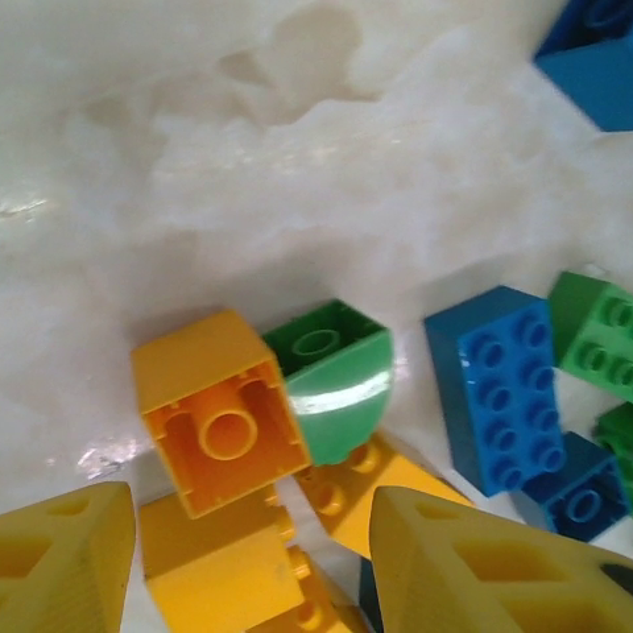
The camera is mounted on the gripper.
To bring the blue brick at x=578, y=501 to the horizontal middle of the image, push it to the left.
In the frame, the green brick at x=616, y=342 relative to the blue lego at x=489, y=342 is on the right.
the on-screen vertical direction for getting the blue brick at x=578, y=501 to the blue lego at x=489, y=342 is up
